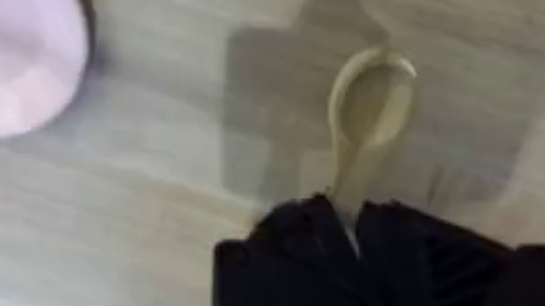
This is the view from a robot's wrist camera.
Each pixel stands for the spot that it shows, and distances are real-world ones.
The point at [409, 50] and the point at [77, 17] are 108mm apart.
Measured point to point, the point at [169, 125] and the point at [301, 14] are 62mm apart.
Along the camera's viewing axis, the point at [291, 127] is 228mm out.
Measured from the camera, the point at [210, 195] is 244mm away.
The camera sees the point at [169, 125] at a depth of 226mm.
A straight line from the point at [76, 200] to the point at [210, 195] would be 55mm long.
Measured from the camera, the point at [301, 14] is 204mm away.
